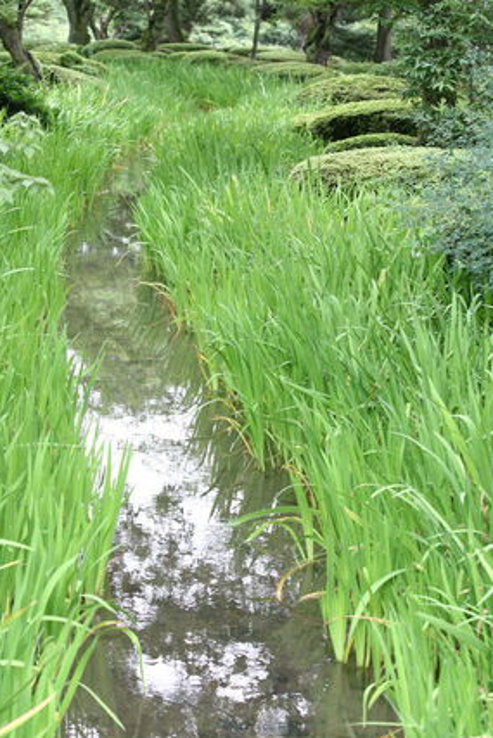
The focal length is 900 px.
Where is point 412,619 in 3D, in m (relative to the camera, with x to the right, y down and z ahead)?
(0.33, 0.50, 1.79)

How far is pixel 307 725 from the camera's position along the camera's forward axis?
1.92 meters

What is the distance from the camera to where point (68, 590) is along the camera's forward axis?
219 cm

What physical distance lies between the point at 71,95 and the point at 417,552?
809 cm

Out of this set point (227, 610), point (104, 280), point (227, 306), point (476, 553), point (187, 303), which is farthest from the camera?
point (104, 280)

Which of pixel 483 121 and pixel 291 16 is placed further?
pixel 291 16

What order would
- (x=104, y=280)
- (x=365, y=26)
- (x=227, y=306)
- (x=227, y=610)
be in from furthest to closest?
1. (x=365, y=26)
2. (x=104, y=280)
3. (x=227, y=306)
4. (x=227, y=610)

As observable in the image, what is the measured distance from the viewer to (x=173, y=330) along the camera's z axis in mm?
4683

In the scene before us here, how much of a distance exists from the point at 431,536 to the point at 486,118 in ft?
7.23

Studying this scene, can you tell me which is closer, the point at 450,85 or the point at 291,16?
the point at 450,85

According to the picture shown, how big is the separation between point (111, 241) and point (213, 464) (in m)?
3.40

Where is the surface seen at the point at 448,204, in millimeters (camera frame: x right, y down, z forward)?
(768, -624, 3416)

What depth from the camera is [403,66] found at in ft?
20.2

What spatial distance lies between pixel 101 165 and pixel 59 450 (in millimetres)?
4898

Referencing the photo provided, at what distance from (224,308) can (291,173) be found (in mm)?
2238

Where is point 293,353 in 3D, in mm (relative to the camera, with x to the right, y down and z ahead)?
(163, -54, 3132)

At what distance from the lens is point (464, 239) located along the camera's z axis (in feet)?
11.2

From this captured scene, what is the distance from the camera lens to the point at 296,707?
1.97 m

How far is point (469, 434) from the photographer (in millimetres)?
2426

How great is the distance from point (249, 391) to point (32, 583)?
1420 millimetres

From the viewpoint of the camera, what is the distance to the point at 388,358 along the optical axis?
9.40 feet

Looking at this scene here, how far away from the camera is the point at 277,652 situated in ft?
7.09

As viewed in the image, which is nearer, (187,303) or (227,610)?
(227,610)
